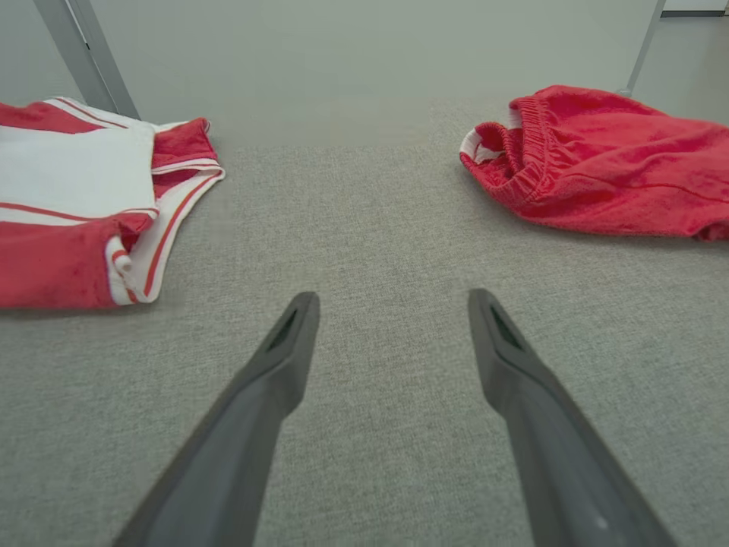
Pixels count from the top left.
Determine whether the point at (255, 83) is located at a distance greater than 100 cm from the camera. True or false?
false
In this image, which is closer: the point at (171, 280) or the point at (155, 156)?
the point at (171, 280)
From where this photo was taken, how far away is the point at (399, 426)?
around 15.2 cm
